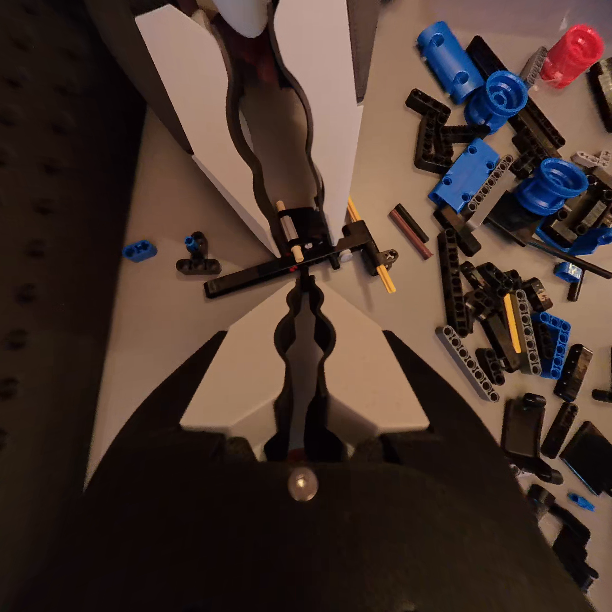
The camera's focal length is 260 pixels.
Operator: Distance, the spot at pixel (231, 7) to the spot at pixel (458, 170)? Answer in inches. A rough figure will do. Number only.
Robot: 6
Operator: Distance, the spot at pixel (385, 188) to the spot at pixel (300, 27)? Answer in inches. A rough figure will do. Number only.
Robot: 4
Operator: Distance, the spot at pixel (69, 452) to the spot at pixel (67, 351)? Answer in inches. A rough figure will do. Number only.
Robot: 2
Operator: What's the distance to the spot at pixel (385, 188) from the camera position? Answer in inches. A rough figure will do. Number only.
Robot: 7
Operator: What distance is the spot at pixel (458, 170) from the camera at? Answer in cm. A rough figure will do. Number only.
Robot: 17
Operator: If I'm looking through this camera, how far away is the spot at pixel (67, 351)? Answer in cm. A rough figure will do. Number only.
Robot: 12
